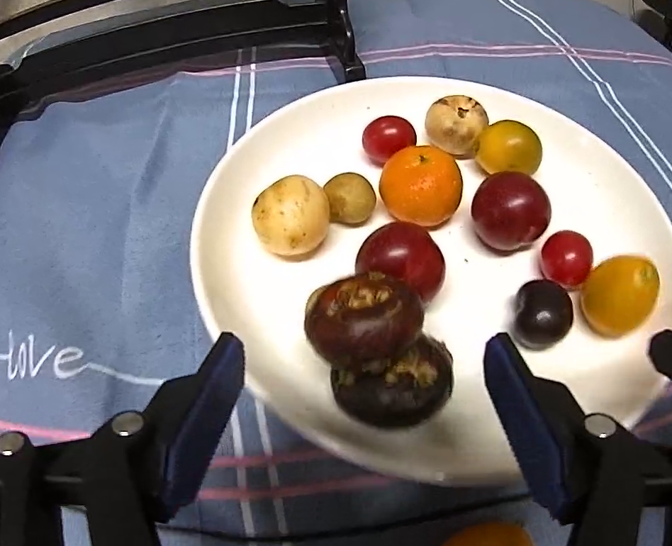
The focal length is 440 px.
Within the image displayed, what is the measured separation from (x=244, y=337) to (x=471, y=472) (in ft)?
0.329

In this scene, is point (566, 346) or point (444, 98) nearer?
point (566, 346)

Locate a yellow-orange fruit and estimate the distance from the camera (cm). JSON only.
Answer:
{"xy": [621, 294], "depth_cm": 15.9}

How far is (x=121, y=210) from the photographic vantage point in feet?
0.791

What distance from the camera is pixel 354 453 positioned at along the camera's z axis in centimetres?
13.5

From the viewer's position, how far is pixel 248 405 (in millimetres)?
177

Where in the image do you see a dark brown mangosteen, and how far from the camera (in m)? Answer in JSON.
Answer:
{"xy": [365, 318], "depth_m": 0.142}

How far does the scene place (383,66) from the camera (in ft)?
1.081

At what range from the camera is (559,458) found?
6.9cm

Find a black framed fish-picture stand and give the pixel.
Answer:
[149,16]

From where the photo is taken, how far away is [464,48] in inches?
13.56

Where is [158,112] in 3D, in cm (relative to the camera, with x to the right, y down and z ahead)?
(-14.1, -12.2, 30.5)

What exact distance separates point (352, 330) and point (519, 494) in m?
0.098

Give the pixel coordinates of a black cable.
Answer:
(292, 537)

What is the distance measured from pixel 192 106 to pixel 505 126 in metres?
0.232

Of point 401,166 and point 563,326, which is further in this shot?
point 401,166

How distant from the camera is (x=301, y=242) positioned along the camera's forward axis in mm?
200

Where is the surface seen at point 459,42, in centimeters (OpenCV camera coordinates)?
(11.4, -21.2, 35.1)

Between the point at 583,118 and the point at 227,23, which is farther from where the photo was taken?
the point at 227,23

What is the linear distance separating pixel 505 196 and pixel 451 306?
0.059 meters

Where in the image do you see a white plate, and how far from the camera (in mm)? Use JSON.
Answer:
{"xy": [610, 172], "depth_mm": 227}

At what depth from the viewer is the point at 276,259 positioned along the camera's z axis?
21.6 centimetres
